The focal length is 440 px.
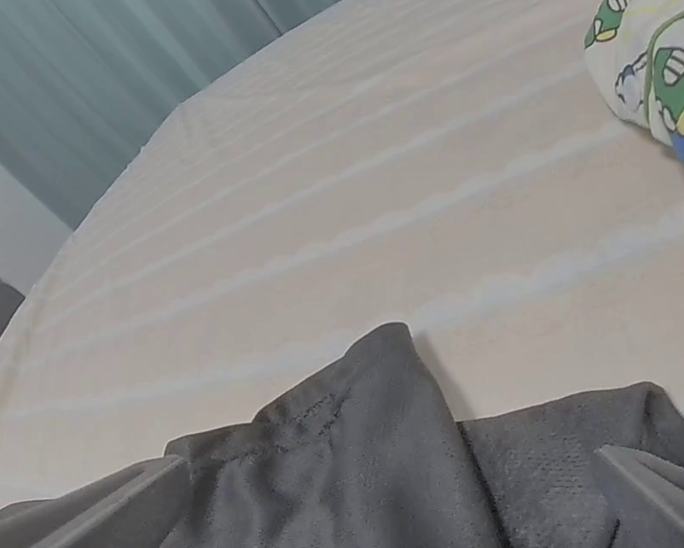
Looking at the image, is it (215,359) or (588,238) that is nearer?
(588,238)

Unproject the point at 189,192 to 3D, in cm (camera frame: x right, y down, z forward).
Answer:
(-19.1, -9.9, 53.3)

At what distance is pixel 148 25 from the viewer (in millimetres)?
1424

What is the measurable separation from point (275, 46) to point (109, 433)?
963 millimetres

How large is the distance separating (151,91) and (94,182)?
2.274 feet

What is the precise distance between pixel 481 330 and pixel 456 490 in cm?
7.3

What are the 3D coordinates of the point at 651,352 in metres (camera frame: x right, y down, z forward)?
(0.105, 0.029, 0.129)

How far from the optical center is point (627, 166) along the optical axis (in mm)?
180

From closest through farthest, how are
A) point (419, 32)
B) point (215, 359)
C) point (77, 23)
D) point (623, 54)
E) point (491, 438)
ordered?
1. point (491, 438)
2. point (623, 54)
3. point (215, 359)
4. point (419, 32)
5. point (77, 23)

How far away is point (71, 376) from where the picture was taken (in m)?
0.388

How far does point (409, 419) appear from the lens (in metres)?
0.149

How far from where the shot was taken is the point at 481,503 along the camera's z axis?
11.6 cm

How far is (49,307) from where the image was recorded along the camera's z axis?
2.033ft

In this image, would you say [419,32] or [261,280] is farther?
[419,32]

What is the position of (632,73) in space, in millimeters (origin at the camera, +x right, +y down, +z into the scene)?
(130, -89, 161)

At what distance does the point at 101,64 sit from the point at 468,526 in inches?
78.52

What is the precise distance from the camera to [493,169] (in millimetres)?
236

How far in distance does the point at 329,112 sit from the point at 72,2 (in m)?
1.638

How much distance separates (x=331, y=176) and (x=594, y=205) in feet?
0.686

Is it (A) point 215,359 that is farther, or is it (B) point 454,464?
(A) point 215,359

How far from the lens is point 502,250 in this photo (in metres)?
0.197

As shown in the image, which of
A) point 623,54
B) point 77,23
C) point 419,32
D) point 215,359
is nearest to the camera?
point 623,54

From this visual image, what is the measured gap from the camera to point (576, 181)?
19.5cm
